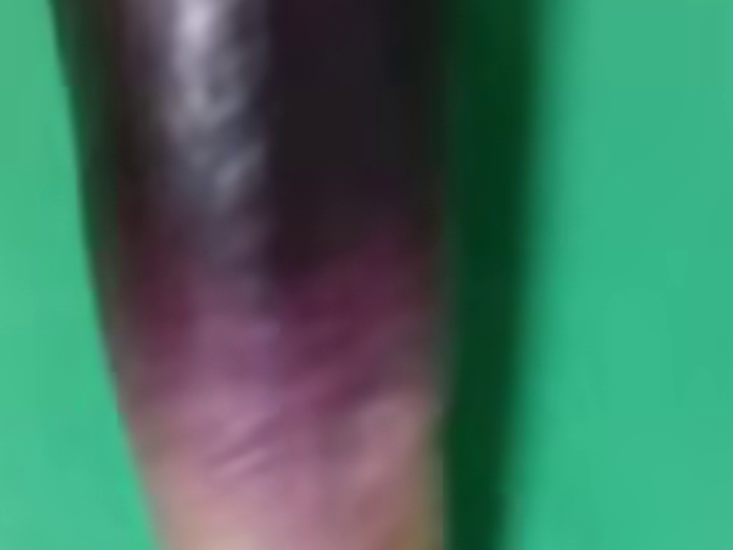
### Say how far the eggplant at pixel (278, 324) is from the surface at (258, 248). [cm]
Close to 0.8 centimeters.

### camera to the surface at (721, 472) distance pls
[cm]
Somewhere near 18.7 centimeters.

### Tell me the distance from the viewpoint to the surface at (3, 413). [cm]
Looks like 19.4 centimeters.

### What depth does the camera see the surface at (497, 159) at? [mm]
I'd say 191 millimeters.

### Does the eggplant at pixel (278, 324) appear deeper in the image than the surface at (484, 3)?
no

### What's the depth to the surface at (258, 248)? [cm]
Roughly 15.3 centimeters from the viewpoint.

